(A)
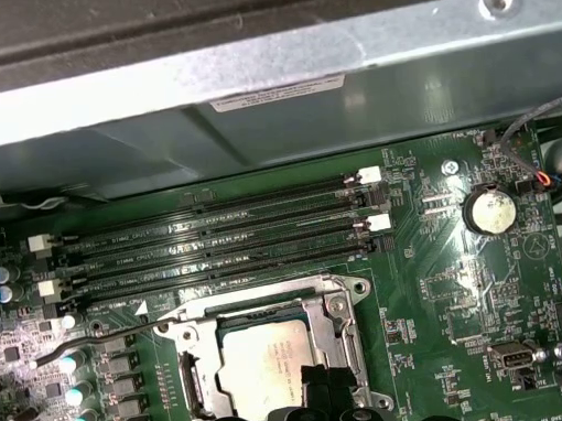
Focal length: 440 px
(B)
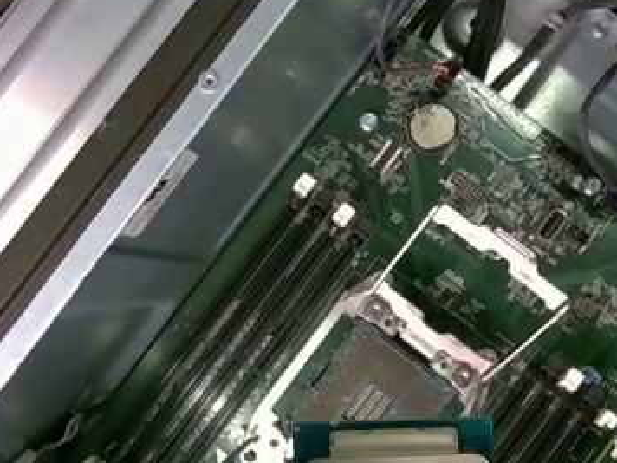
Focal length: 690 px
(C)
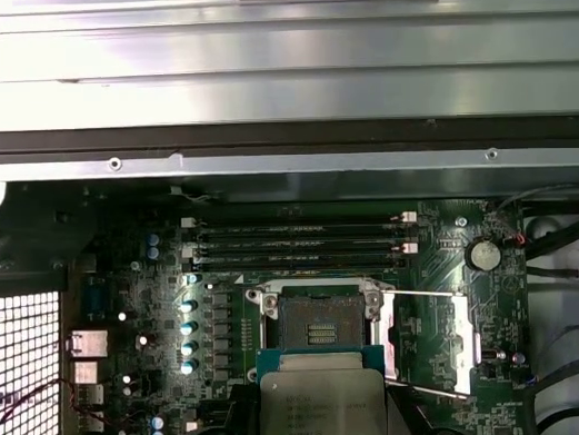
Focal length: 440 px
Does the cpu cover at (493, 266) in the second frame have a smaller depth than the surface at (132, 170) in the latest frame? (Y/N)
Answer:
N
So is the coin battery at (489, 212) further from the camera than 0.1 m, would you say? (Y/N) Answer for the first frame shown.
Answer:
Y
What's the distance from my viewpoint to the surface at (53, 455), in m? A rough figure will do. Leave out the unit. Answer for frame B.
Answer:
0.29
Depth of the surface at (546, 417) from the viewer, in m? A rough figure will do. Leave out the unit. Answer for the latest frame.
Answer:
0.30
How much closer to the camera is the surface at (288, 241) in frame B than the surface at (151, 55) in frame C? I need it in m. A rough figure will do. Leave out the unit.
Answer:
0.05
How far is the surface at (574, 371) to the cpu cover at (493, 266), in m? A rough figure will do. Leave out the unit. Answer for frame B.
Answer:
0.05
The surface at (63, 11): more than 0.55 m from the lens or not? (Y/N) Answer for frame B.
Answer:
N
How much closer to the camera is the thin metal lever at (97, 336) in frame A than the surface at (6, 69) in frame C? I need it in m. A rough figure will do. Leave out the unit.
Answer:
0.14
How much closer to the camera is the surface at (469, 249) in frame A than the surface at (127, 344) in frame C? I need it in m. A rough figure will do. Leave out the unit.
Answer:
0.10
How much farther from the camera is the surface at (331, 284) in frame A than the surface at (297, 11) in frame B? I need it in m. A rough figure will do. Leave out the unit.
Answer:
0.04
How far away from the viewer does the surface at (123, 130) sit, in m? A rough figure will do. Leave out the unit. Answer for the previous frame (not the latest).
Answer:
0.16
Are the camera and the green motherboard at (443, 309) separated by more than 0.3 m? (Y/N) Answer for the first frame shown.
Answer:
N
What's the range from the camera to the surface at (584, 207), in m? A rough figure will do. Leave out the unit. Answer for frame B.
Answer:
0.29
